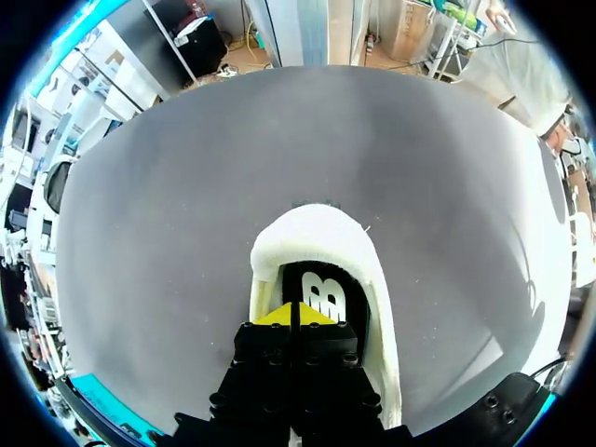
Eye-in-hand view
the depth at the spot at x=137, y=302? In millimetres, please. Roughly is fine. 191mm.
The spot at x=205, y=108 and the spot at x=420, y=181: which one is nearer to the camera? The spot at x=420, y=181.
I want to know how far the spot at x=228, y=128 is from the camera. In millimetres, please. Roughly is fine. 215mm.
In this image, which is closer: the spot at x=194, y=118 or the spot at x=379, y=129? The spot at x=379, y=129.
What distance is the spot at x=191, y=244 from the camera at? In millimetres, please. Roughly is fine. 194mm.
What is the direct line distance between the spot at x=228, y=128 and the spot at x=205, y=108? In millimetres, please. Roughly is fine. 74mm.
